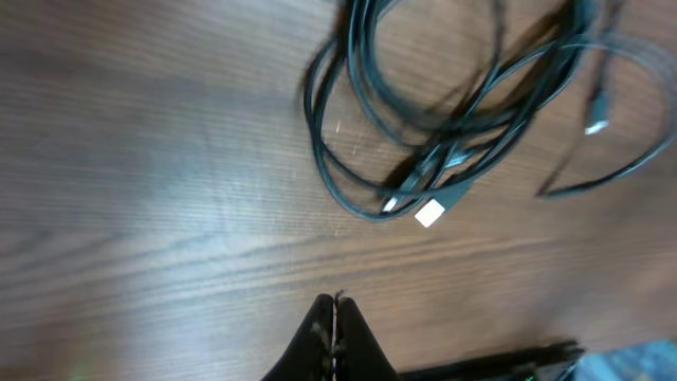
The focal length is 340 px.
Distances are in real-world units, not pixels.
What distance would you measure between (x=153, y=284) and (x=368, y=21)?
0.199 meters

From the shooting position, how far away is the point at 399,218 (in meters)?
0.255

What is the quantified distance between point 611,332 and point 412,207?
569 millimetres

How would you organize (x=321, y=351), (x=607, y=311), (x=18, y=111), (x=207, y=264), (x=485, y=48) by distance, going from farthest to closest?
1. (x=607, y=311)
2. (x=207, y=264)
3. (x=485, y=48)
4. (x=18, y=111)
5. (x=321, y=351)

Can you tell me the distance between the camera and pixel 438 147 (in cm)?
21.8

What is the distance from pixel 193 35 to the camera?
14.9 cm

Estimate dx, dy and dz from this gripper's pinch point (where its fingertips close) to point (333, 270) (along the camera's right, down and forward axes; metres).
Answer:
(-0.004, 0.027, 0.168)

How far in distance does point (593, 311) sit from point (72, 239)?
611mm

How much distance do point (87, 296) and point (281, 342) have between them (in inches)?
5.90

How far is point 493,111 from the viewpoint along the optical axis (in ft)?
0.743

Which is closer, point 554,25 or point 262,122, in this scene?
point 262,122

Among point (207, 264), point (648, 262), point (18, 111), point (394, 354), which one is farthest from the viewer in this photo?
point (648, 262)

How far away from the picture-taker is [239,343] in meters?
0.276

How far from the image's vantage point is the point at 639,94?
264 millimetres

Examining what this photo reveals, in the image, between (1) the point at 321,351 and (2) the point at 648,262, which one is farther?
(2) the point at 648,262

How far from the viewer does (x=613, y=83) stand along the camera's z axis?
24.8 cm

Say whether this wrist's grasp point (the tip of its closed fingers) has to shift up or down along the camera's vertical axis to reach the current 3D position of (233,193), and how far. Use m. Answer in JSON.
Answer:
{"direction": "up", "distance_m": 0.033}

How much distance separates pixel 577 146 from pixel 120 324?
36.3cm

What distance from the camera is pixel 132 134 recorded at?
16.4cm

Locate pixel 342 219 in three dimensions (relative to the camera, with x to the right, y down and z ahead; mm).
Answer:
(2, 19, 237)

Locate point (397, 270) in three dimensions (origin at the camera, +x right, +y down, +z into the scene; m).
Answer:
(0.048, 0.066, 0.288)

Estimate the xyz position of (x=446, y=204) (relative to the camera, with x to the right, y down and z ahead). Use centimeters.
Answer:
(7.3, 0.9, 23.4)

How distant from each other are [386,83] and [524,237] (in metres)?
0.224

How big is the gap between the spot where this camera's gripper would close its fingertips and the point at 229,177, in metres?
0.122

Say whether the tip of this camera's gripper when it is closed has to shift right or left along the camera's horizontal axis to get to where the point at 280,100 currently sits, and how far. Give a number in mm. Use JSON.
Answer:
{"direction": "left", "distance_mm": 30}

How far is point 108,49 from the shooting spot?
142 mm

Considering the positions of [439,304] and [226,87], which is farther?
[439,304]
